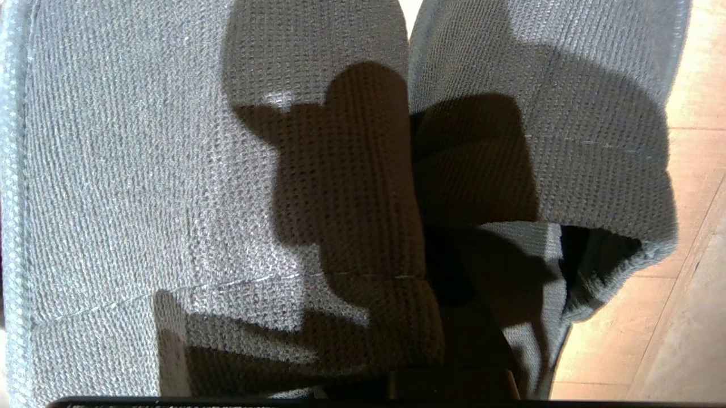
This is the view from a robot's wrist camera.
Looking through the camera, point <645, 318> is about 50.8 cm away.
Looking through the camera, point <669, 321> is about 50.8 cm away.
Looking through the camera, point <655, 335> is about 51.8 cm away.
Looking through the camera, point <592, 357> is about 53.9 cm away.
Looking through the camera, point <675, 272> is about 48.0 cm away.
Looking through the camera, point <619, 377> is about 55.1 cm away.
